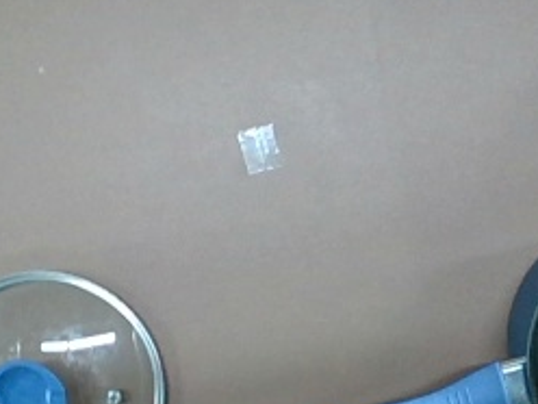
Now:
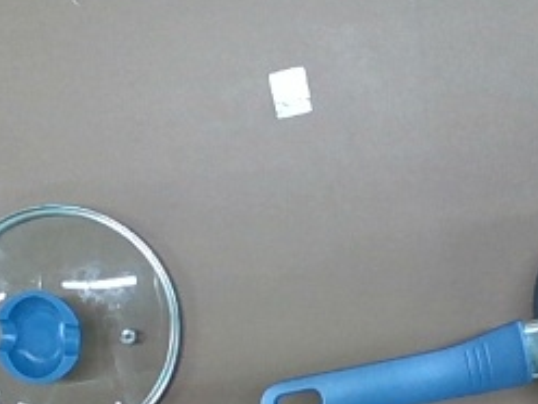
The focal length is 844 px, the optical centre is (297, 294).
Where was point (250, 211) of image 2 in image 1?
[227, 267]
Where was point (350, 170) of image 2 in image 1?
[322, 221]
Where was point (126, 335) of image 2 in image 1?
[111, 397]
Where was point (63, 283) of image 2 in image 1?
[43, 346]
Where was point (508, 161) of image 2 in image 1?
[475, 205]
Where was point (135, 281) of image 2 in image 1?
[116, 340]
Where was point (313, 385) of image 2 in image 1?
out of view
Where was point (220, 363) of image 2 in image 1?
out of view
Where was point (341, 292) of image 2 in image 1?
[321, 340]
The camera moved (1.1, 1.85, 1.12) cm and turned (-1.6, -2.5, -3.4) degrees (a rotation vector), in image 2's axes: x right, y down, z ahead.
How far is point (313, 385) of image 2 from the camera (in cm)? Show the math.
In image 1: out of view, so can't triangulate
Estimated depth ≈ 48.8 cm
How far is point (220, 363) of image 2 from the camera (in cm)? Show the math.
In image 1: out of view, so can't triangulate
Estimated depth ≈ 59.1 cm
